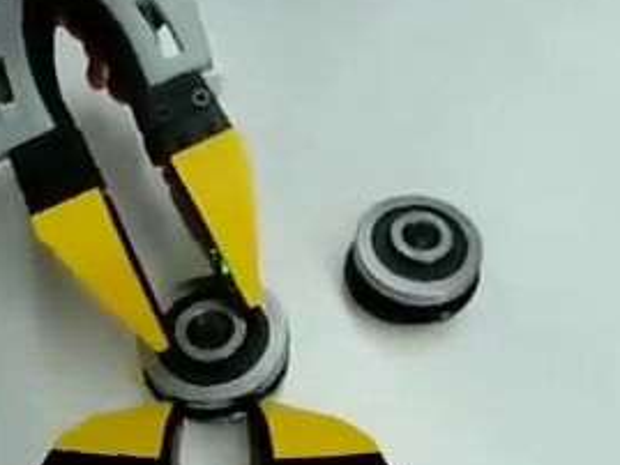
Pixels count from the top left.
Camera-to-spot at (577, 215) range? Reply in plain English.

The z-distance from the camera to the spot at (577, 215) is 7.2 inches.

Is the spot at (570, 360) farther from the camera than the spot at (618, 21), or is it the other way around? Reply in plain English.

Out of the spot at (570, 360) and the spot at (618, 21), the one further from the camera is the spot at (618, 21).

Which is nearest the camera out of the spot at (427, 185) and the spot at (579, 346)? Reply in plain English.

In the depth comparison of the spot at (427, 185) and the spot at (579, 346), the closer one is the spot at (579, 346).

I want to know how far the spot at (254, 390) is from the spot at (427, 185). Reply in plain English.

The Euclidean distance from the spot at (254, 390) to the spot at (427, 185) measures 4.4 inches.

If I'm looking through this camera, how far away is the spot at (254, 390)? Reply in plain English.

Seen from the camera, the spot at (254, 390) lies at a depth of 4.9 inches.

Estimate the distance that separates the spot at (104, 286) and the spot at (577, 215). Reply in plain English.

The spot at (104, 286) and the spot at (577, 215) are 7.0 inches apart.

